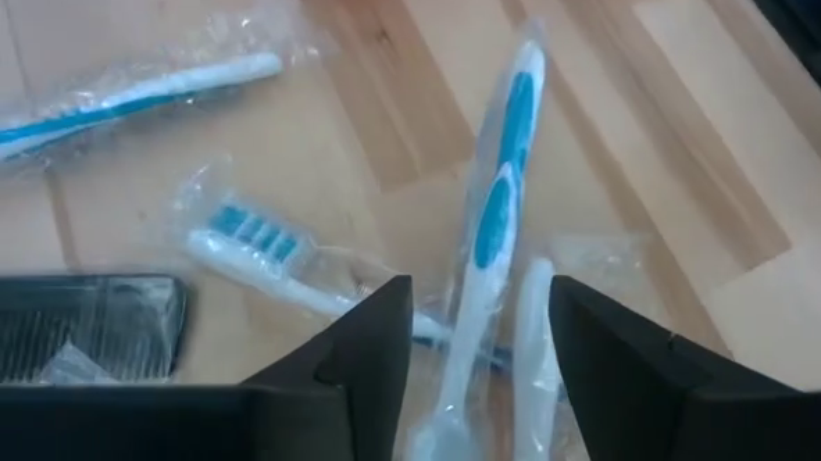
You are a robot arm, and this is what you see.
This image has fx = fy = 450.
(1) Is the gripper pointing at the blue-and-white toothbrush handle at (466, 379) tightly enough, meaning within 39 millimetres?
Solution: Yes.
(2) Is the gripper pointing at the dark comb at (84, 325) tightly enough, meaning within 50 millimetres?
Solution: No.
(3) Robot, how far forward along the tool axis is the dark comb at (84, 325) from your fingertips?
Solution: About 12 millimetres.
